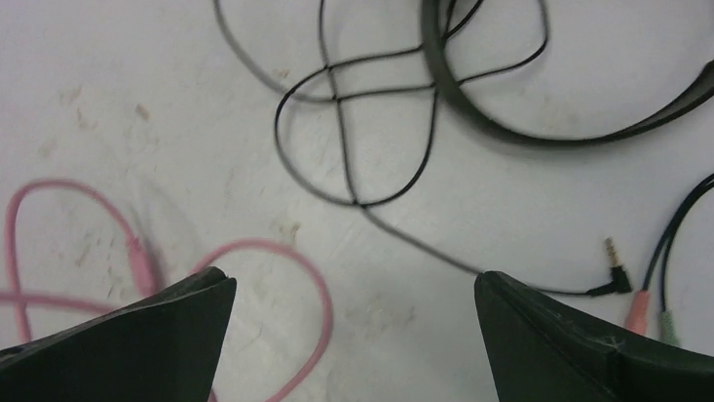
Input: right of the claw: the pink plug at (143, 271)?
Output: No.
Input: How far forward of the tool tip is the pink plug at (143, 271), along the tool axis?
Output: Roughly 59 millimetres.
